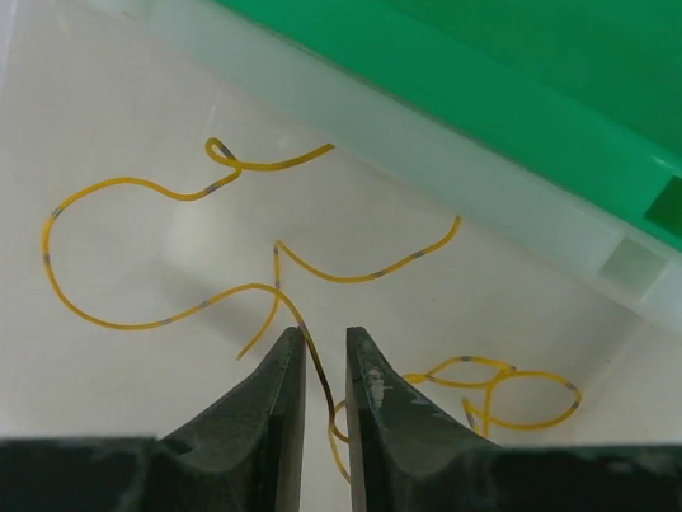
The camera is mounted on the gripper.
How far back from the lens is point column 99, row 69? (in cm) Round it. Maybe 12 centimeters.
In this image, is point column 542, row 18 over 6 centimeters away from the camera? yes
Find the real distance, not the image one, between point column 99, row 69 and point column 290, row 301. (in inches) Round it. Estimated: 4 inches.
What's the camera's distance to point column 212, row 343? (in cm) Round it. Looks like 20 centimeters.
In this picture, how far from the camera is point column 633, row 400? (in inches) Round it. About 5 inches.
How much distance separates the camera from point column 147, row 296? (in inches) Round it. It's about 8 inches away.
